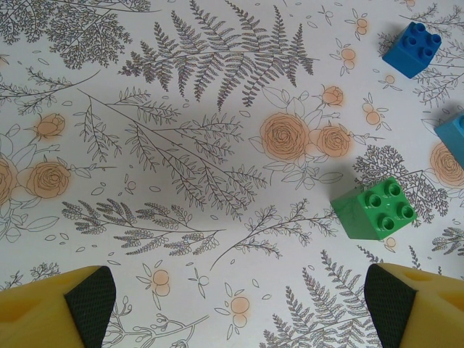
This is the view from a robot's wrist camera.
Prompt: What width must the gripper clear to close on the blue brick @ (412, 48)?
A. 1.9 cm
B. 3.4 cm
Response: B.

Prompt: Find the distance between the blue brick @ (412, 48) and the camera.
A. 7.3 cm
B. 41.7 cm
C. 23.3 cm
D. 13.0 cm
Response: C.

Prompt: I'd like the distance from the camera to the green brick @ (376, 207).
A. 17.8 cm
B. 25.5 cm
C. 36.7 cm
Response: A.

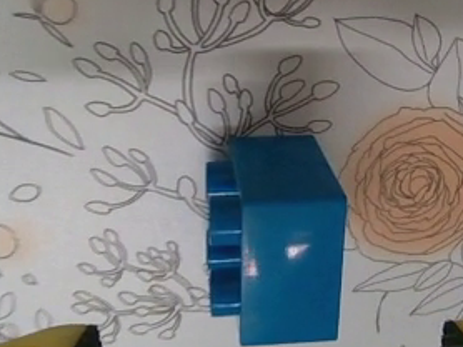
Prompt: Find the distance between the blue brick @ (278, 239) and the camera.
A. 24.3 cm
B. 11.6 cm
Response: B.

